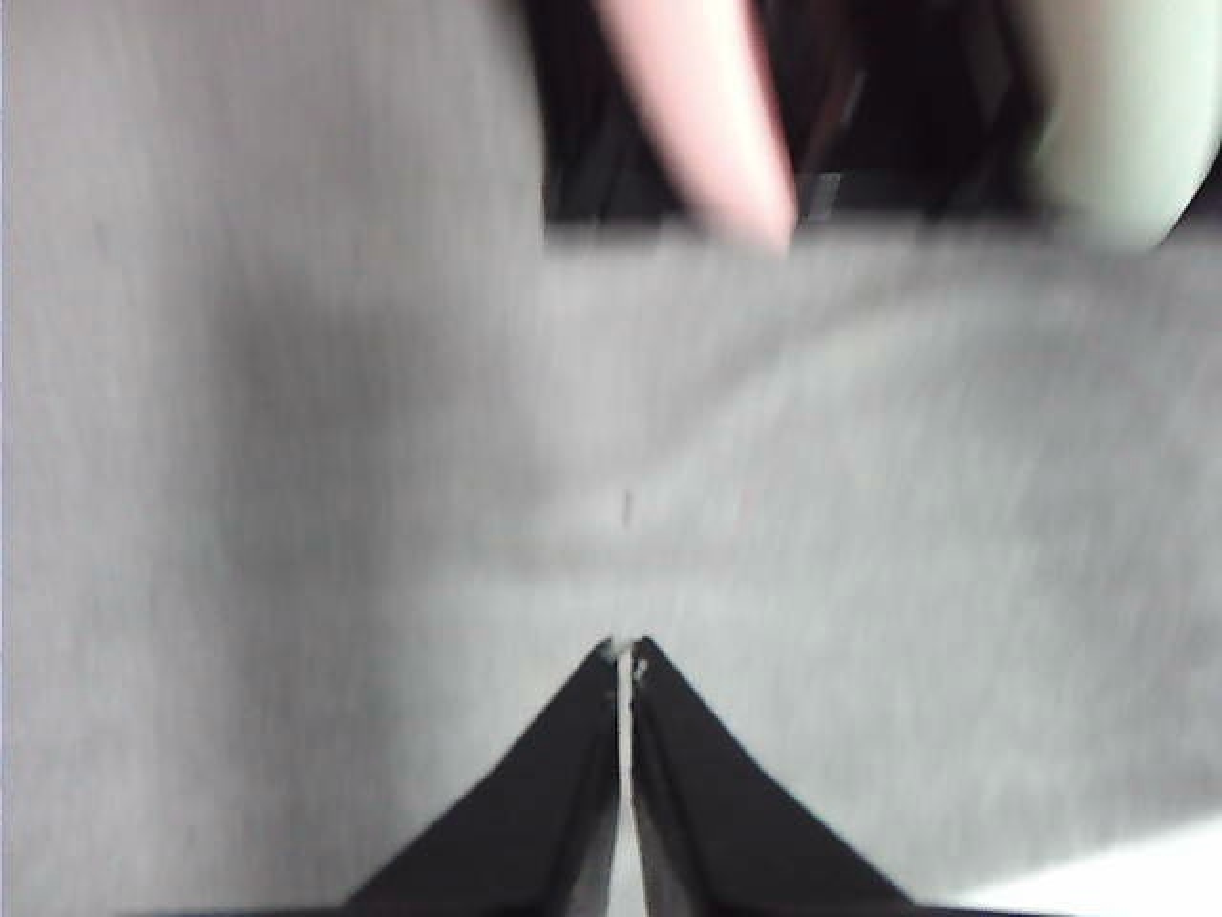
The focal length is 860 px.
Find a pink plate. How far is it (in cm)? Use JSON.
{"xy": [697, 106], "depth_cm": 21.2}
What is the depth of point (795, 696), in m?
0.297
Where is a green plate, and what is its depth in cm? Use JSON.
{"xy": [1127, 115], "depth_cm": 24.7}
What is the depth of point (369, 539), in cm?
26.7
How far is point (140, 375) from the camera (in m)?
0.258
